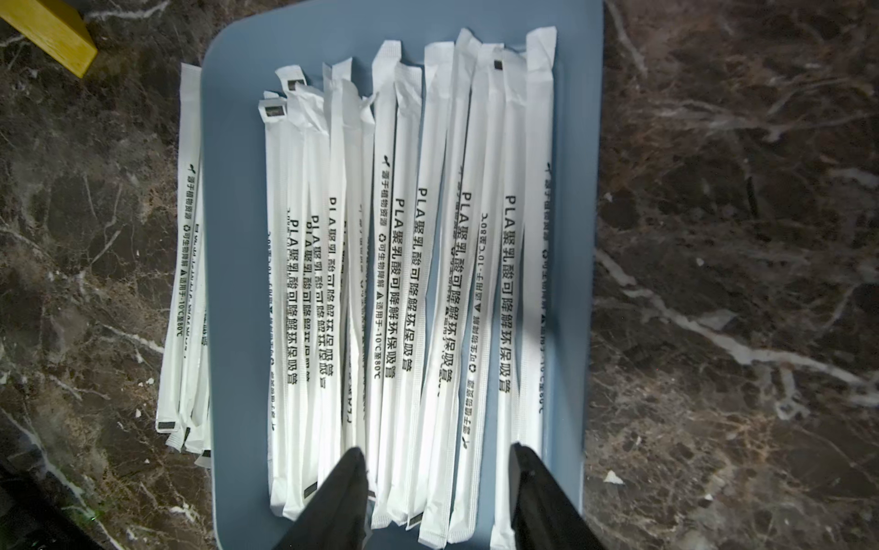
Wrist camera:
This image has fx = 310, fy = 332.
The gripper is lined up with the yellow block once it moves 28.4 centimetres to the left and 13.0 centimetres up.
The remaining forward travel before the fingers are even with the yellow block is 22.3 centimetres.
